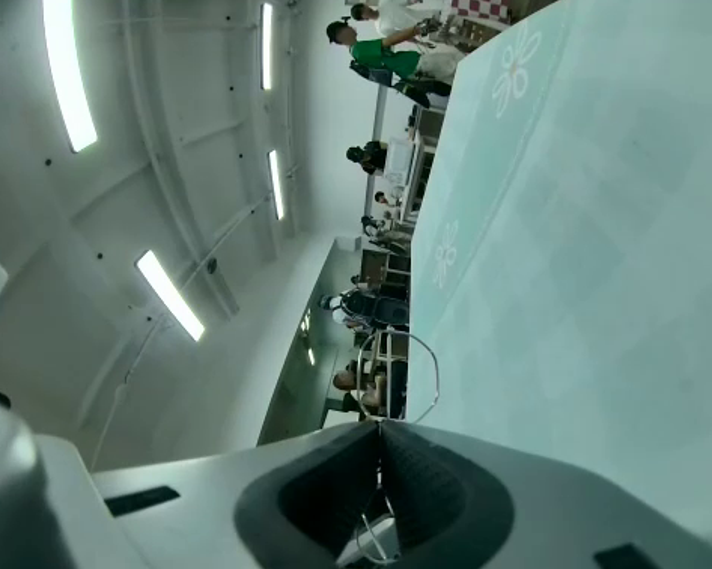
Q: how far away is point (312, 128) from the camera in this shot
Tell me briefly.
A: Along the camera's viewing axis, point (312, 128) is 4.237 m out.
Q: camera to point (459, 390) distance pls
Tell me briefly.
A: Point (459, 390) appears at a camera distance of 0.270 m.
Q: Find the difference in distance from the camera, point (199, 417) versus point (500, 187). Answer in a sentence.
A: Along the optical axis, point (199, 417) lies beyond point (500, 187) by 2.408 m.
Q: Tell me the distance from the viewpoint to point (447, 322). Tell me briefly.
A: Point (447, 322) is at a depth of 0.384 m.
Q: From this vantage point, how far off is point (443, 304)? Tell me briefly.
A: Point (443, 304) sits 0.433 m from the camera.
